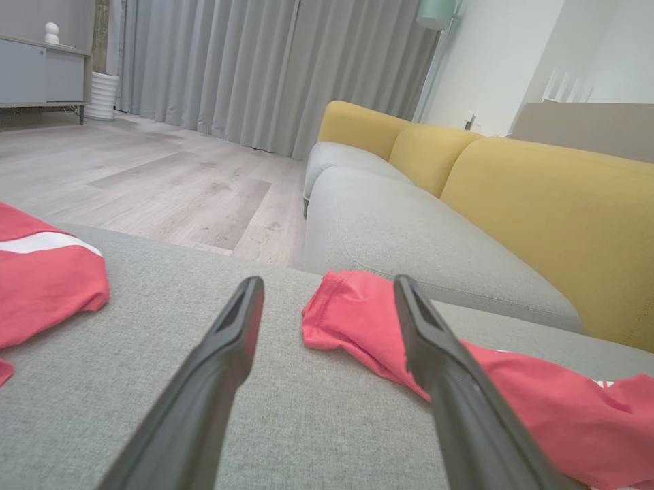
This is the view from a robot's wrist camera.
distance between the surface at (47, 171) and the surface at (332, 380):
178.9 cm
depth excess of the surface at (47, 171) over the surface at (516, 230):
41.3 cm
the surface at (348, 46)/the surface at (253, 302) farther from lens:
The surface at (348, 46)
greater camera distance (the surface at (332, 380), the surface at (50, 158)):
The surface at (50, 158)
